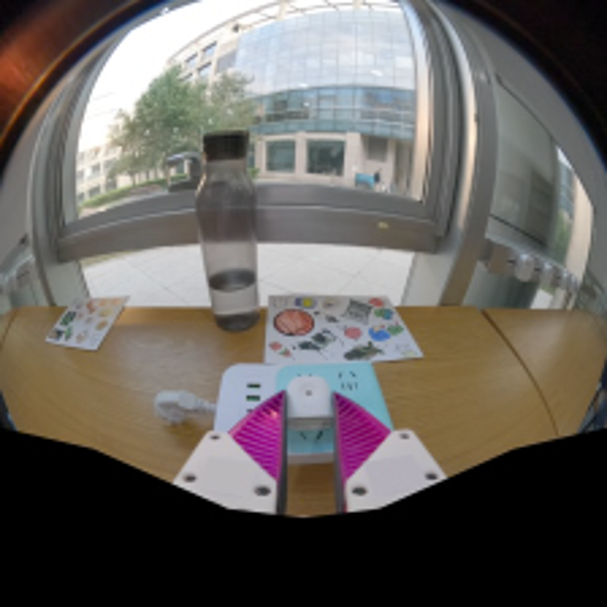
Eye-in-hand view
Input: How far is pixel (410, 182) from pixel (296, 396) in m?
Output: 0.434 m.
Input: Is pixel (174, 285) farther from the camera than pixel (437, 147), or is it the other way around?
Output: Pixel (174, 285).
Input: For this image, determine the depth of pixel (115, 396). Measure in m.
Output: 0.197 m.
Input: Tell me the distance from the viewpoint to pixel (410, 182). Measure in m.
Output: 0.384 m.
Input: From this vantage point, how far off is pixel (396, 337) in m?
Output: 0.324 m.
Input: Depth-wise, pixel (296, 396) or pixel (155, 283): which comes first?
Output: Pixel (296, 396).
Input: Between pixel (396, 337) and pixel (115, 396), how far is it in m?
Output: 0.390 m.
